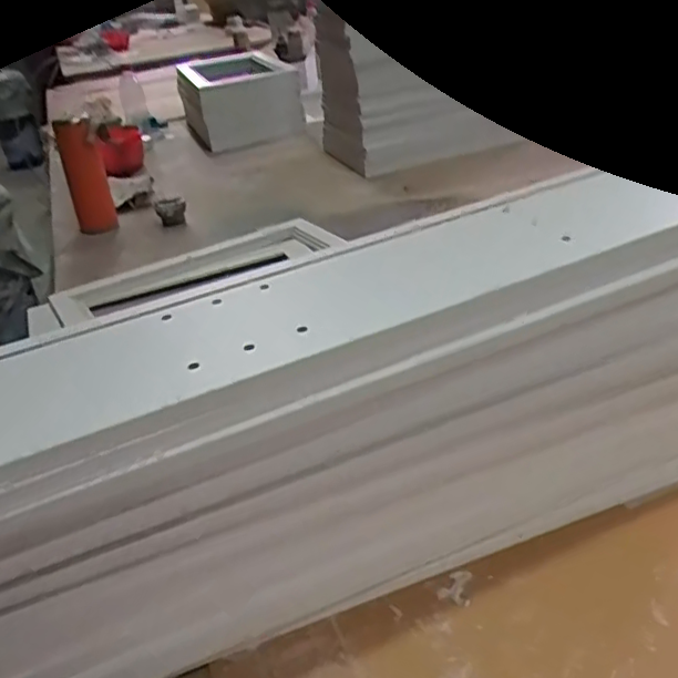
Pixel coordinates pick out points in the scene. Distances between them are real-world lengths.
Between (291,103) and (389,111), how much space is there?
0.455 m

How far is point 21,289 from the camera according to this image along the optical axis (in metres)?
2.385

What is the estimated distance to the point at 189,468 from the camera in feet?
1.174

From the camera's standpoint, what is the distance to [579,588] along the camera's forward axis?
48.4 centimetres

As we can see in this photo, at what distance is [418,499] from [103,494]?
0.215 meters

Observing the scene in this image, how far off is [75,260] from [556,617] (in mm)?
950

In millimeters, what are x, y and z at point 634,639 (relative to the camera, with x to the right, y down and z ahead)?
(195, 198, 446)

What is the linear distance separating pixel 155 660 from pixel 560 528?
310 mm

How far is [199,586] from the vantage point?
0.419m

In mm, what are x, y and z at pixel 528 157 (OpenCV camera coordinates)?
(382, -364, 1360)

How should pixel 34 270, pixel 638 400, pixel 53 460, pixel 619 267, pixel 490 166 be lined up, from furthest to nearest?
pixel 34 270 > pixel 490 166 > pixel 638 400 > pixel 619 267 > pixel 53 460

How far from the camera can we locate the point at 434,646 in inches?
18.04

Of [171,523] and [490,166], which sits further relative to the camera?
[490,166]

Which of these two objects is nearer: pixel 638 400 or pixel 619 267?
pixel 619 267

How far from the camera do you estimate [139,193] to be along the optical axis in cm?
133.5

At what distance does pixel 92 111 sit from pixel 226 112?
31.92 inches

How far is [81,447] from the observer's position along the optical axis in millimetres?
319

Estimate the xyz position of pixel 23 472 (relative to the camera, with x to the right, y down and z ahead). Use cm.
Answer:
(-14.5, 6.2, 31.2)

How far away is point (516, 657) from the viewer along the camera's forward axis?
446mm

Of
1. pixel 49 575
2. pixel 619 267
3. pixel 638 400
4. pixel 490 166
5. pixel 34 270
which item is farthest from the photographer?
pixel 34 270

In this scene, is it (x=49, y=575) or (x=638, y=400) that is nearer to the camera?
(x=49, y=575)

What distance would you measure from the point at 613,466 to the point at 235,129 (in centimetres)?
137.9

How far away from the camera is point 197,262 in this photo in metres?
1.030
